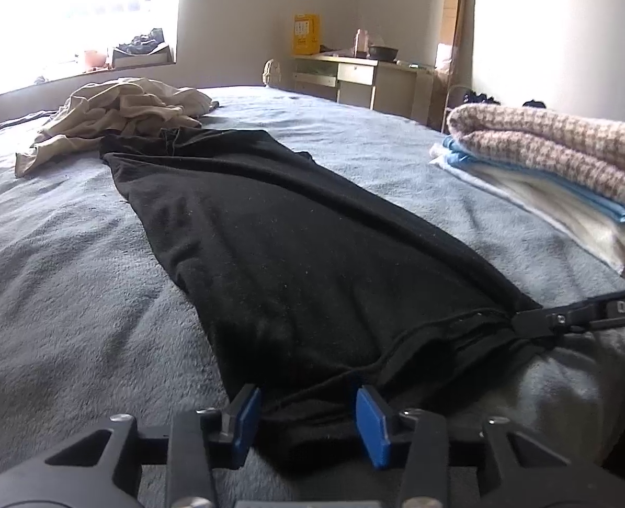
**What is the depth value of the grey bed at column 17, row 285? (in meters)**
0.236 m

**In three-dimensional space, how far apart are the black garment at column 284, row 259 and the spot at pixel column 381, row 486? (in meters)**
0.171 m

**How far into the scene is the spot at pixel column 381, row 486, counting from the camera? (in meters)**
0.139 m

